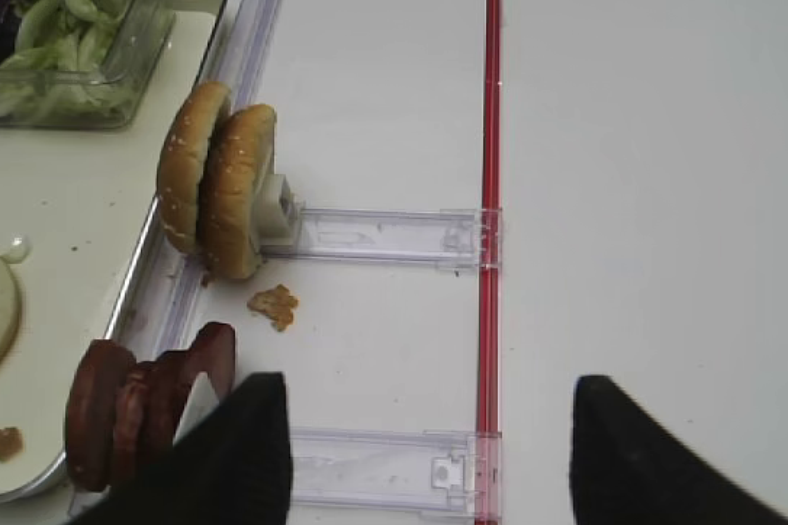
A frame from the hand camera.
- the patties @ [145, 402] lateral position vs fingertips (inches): left 4.5
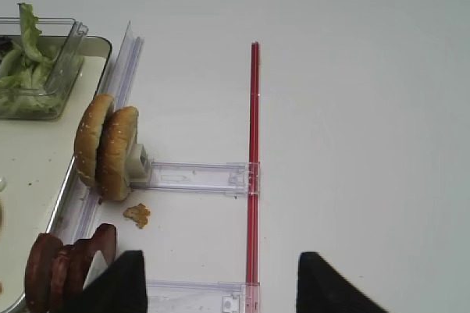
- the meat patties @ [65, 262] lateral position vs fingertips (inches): left 4.6
